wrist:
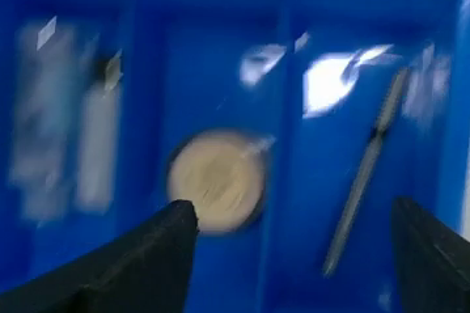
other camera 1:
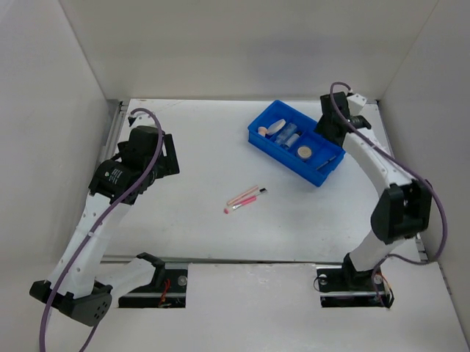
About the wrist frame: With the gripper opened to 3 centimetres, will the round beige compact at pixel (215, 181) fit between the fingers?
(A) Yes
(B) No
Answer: (B)
